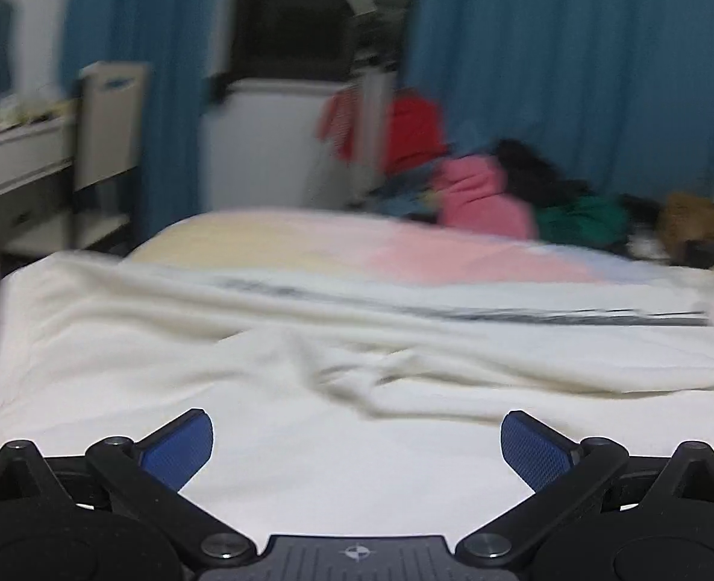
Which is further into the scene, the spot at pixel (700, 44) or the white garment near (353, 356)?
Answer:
the spot at pixel (700, 44)
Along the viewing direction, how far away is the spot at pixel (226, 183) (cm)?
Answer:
207.8 cm
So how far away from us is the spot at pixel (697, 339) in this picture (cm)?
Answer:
55.0 cm
